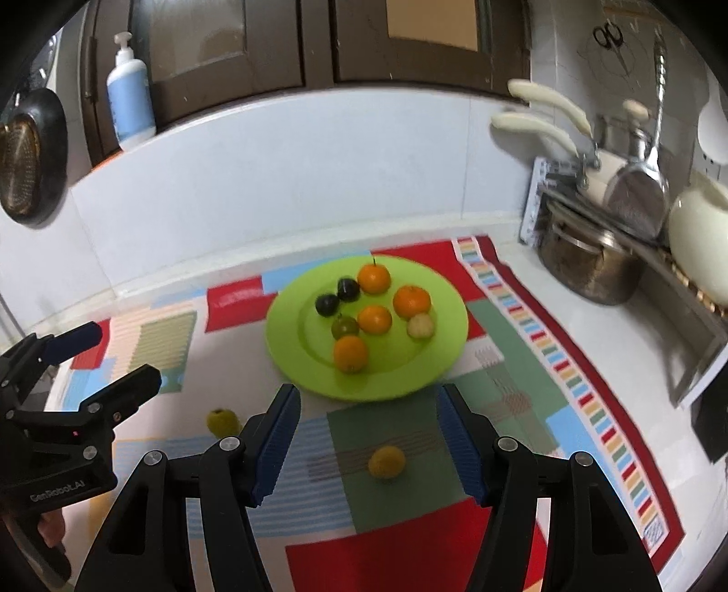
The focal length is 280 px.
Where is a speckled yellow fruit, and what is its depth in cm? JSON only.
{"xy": [387, 461], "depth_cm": 18.1}
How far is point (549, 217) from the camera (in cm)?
35.1
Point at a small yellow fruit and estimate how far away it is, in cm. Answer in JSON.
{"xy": [421, 327], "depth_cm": 27.7}
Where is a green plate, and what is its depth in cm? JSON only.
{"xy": [403, 364], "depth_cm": 25.8}
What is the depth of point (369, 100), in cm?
27.0
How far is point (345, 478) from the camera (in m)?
0.191
